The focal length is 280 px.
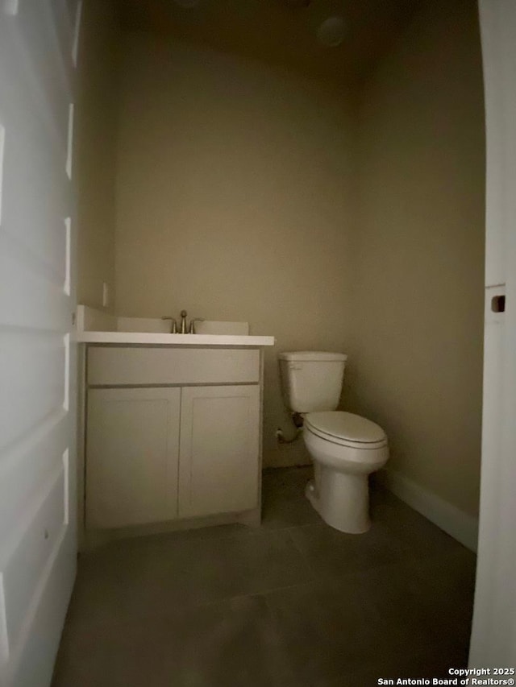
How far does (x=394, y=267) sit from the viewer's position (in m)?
1.62

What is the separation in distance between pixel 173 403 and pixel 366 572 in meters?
0.97

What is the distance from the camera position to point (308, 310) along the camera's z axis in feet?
6.30

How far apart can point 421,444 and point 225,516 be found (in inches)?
40.4

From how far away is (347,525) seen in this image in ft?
4.13

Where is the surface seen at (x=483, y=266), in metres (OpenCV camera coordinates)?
(0.95, -0.32, 1.19)

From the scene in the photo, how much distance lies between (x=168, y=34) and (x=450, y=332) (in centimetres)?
225

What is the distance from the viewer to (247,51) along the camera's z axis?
1.72m

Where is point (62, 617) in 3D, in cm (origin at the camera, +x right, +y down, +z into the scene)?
(-55, 77, 78)

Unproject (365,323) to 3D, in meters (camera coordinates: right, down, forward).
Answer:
(0.71, -0.13, 1.84)

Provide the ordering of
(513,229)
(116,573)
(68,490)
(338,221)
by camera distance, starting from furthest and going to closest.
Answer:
(338,221) → (116,573) → (68,490) → (513,229)

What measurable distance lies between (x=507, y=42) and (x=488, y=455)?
0.63m

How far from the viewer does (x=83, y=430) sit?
1.04 meters

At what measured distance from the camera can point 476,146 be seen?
1.19 metres

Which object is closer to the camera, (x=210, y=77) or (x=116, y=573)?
(x=116, y=573)

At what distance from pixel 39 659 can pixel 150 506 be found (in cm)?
54

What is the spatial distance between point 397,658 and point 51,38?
1.74 metres

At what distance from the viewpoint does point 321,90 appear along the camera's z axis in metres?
1.90

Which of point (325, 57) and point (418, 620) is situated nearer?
point (418, 620)

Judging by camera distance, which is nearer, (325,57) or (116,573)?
(116,573)

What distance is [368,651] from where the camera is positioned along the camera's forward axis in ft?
2.54

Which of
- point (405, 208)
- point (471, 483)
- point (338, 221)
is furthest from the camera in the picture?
point (338, 221)

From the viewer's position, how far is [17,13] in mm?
465
